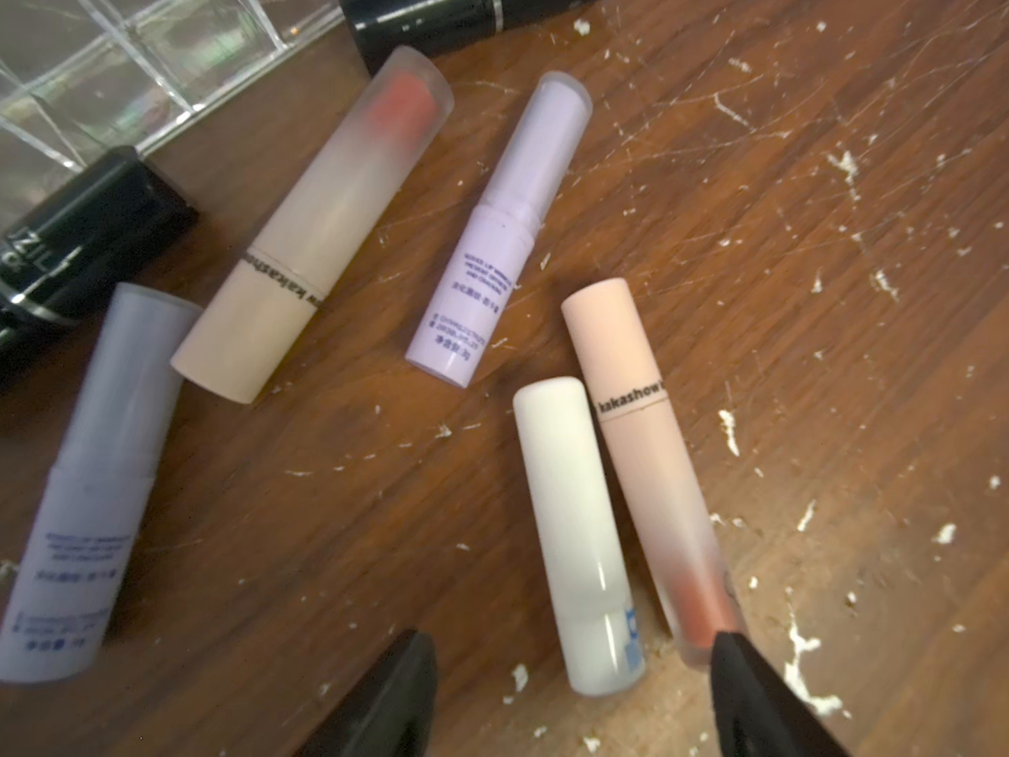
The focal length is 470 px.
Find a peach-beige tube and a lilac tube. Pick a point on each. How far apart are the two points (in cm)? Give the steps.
Peach-beige tube: pixel (624, 381), depth ≈ 11.7 cm
Lilac tube: pixel (503, 227), depth ≈ 11.8 cm
Offset across the image ≈ 4.7 cm
Depth offset = 11.8 - 11.7 = 0.1 cm
Straight-line distance = √(offset across the image² + depth offset²) = √(4.7² + 0.1²) = 4.7 cm
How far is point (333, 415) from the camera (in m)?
0.124
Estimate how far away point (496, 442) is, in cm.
12.8
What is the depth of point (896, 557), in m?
0.139
